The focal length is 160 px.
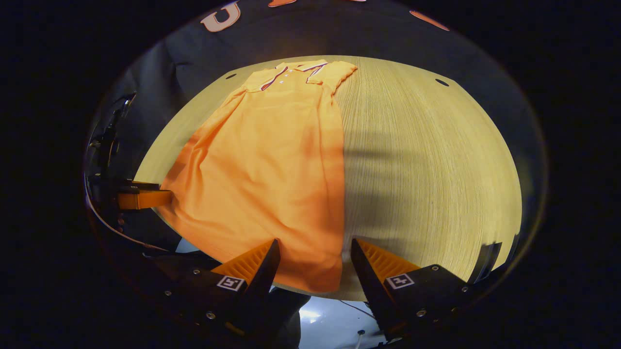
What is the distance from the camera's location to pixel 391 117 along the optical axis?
202mm

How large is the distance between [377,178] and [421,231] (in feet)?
0.276

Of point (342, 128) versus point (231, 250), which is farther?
point (342, 128)

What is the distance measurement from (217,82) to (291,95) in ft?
1.802

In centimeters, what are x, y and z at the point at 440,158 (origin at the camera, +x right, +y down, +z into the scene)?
(17.5, -3.1, 15.7)

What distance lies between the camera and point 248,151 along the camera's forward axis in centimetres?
19.3

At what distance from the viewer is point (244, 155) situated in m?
0.190

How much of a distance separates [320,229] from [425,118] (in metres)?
0.258

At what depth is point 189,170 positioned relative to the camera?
18.9cm

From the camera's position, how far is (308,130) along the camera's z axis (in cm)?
19.5

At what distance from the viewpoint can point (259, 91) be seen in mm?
281

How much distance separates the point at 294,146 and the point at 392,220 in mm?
146

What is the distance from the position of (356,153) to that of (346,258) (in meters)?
0.131

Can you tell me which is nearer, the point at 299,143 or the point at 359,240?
the point at 359,240

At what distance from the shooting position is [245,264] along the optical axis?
9.2cm

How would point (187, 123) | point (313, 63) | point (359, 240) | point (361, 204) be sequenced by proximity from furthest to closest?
point (313, 63) → point (187, 123) → point (361, 204) → point (359, 240)

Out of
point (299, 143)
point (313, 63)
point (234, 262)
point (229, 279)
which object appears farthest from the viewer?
point (313, 63)

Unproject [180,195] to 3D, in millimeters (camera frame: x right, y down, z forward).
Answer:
(-198, 29, 172)

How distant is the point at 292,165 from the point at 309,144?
3.8cm

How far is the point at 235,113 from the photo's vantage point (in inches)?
9.67

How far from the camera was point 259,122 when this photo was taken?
0.721 feet

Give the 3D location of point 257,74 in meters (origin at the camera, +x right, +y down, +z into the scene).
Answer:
(-0.167, -0.365, 0.356)

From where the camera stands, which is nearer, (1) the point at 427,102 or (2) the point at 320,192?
(2) the point at 320,192
